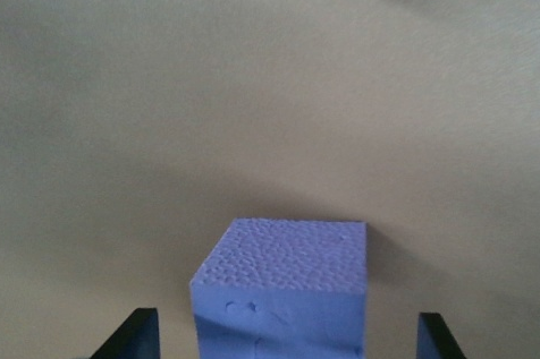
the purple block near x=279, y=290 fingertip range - 3.5 centimeters.
